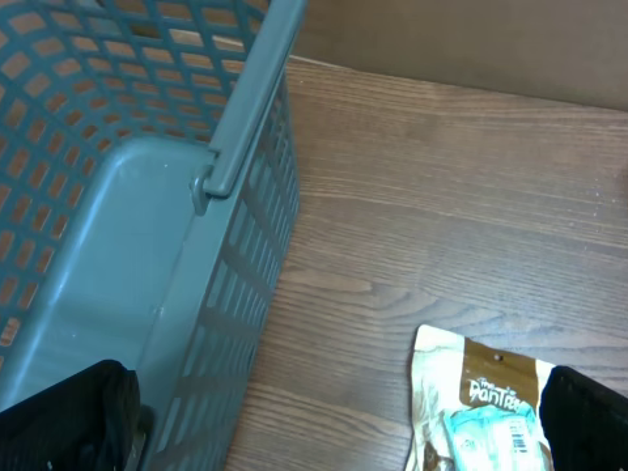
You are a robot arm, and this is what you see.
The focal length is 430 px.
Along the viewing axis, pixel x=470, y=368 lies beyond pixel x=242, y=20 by 103 mm.
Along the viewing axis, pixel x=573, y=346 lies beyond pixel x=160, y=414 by 241 mm.
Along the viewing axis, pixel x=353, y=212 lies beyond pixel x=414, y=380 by 79 mm.
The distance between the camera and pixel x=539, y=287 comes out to 409 mm.
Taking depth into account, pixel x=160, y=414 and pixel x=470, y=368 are 302 mm apart.
